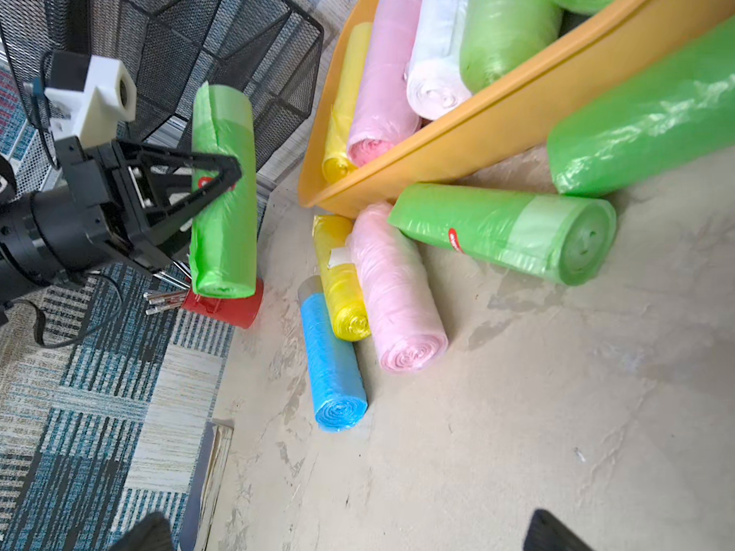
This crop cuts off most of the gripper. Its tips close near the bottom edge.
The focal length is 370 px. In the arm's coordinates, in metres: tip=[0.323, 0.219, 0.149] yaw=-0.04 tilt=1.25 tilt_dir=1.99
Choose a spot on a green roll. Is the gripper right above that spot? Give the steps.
Green roll: pixel (223, 248)
Going straight down, the gripper lands at: (592, 549)
Offset right in the picture ≈ -0.127 m
Offset up in the picture ≈ 0.175 m
Picture right, in the arm's axes = (cos(yaw), sin(yaw)) = (cos(-0.04), sin(-0.04)) = (0.999, -0.040)
Picture up, in the arm's axes = (-sin(yaw), cos(yaw)) = (0.040, 0.999)
Move = offset right * picture right + offset up * picture up = -0.127 * (0.999, -0.040) + 0.175 * (0.040, 0.999) = (-0.120, 0.180) m
Target = tip + move = (0.323, 0.219) + (-0.120, 0.180) = (0.203, 0.399) m
Length of the move = sqrt((-0.120)^2 + 0.180^2) = 0.216 m
Lined up (within 0.02 m)? 0.216 >= 0.02, so no
